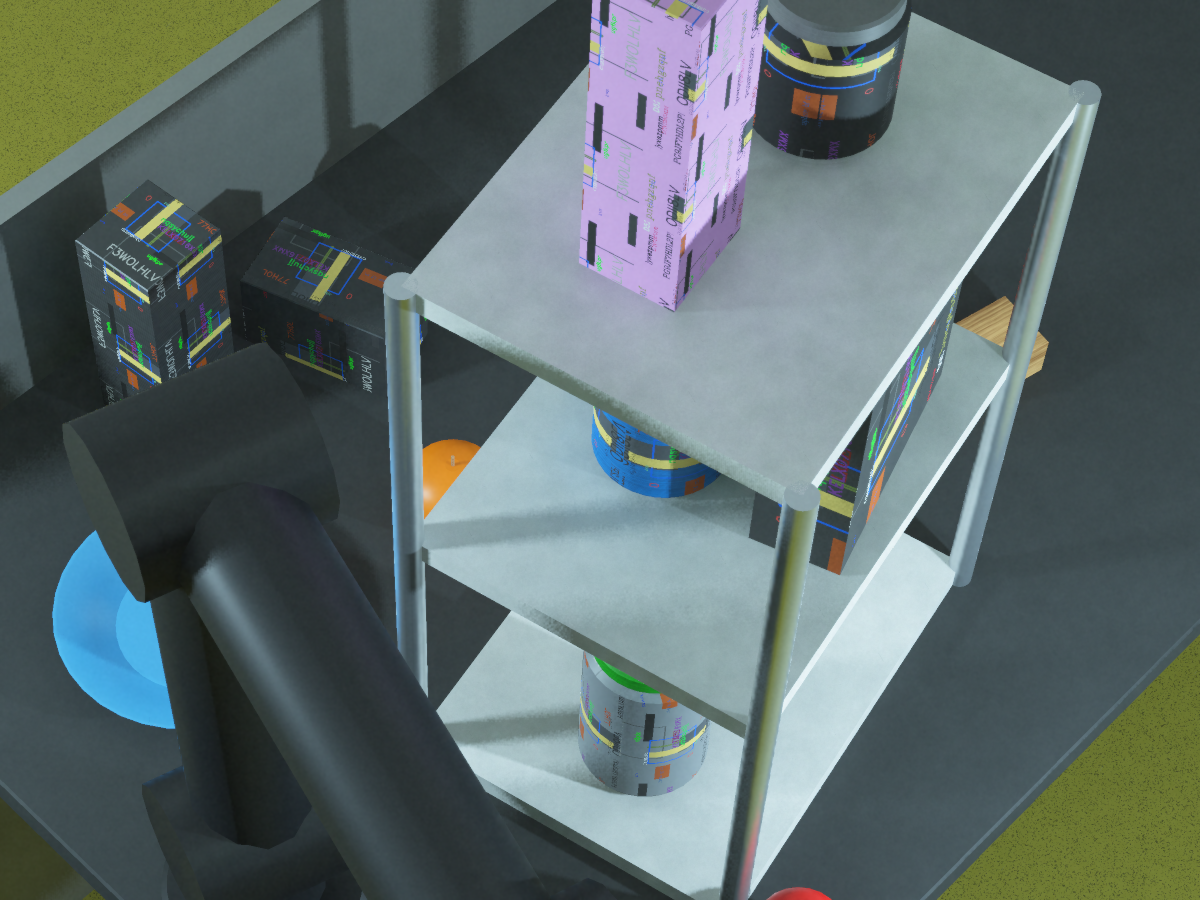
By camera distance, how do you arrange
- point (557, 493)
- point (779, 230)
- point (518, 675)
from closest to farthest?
point (779, 230), point (557, 493), point (518, 675)

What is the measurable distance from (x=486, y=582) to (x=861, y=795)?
0.374 metres

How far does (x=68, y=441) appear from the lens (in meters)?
1.543

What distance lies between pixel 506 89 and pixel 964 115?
756 millimetres

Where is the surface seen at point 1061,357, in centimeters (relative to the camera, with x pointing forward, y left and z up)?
(222.5, -35.2, 7.1)

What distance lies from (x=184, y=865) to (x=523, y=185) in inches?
19.49

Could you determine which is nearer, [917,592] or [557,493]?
[557,493]

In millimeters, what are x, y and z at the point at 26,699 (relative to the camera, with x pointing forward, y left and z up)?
(2024, 398, -173)

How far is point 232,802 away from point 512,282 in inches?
15.22

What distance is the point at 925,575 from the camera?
2.089 m

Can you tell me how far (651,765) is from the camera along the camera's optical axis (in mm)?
1936

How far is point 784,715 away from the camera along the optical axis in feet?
6.625

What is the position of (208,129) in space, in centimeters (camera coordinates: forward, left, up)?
(214.1, 28.8, 23.5)

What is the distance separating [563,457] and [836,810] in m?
0.350

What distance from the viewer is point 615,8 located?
1416 mm

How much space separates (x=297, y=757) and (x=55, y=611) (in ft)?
2.008

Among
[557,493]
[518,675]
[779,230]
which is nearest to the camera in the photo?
[779,230]

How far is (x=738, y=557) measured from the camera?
179.0 centimetres

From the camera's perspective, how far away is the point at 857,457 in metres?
1.682

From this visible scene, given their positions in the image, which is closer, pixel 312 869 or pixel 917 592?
pixel 312 869

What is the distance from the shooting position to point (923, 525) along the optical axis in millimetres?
2133

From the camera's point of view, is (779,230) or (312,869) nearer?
(779,230)

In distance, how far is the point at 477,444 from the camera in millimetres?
2159
